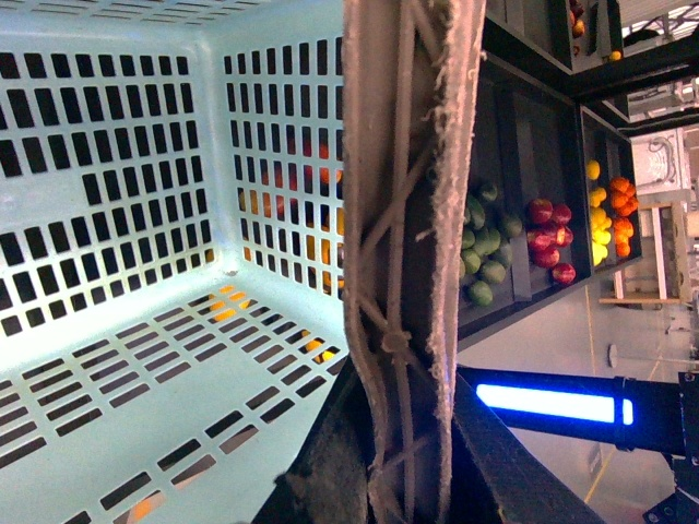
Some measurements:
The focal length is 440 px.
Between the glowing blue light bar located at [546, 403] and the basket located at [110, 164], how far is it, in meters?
0.382 meters
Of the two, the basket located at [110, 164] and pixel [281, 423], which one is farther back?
the basket located at [110, 164]
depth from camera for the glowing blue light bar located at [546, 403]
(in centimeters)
36.3 centimeters
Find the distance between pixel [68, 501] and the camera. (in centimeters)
21.2 centimeters
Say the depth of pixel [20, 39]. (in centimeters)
24.4 centimeters
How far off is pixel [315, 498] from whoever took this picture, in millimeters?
60 millimeters
